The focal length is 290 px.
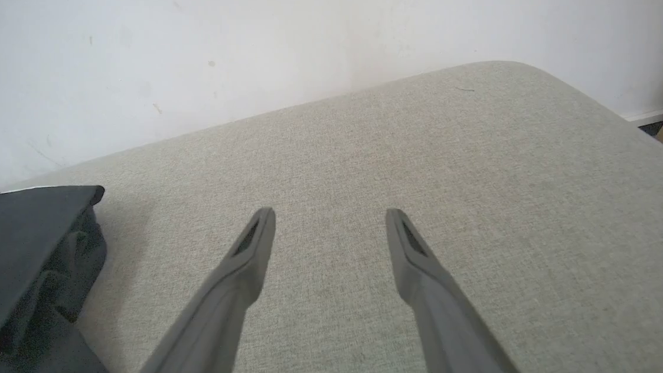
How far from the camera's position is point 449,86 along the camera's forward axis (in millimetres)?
342

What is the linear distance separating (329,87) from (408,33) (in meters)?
0.153

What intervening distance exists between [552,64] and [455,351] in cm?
64.7

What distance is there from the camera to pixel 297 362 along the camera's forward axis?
15.7cm

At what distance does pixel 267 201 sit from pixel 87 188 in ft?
0.481

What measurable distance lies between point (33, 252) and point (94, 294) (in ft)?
0.166

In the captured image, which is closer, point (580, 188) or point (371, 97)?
point (580, 188)

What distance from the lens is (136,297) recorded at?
0.201 meters

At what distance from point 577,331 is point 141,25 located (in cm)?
56.7

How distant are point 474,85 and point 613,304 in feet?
0.843

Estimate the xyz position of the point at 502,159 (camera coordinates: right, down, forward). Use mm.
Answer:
(139, -22, 237)

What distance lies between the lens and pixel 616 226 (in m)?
0.179

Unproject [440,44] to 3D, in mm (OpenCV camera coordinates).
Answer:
(178, -235, 474)

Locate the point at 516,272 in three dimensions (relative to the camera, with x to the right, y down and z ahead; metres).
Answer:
(0.107, 0.050, 0.169)

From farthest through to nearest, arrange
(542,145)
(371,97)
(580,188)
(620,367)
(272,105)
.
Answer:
(272,105)
(371,97)
(542,145)
(580,188)
(620,367)

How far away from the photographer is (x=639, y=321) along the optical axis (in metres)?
0.142

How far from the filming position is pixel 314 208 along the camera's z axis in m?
0.230

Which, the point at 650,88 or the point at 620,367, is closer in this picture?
the point at 620,367

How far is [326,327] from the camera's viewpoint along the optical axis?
0.166m

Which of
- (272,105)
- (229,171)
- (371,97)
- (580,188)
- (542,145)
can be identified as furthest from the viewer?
(272,105)

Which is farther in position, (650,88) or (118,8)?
(650,88)

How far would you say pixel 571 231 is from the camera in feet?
0.596

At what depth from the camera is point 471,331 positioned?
63 mm
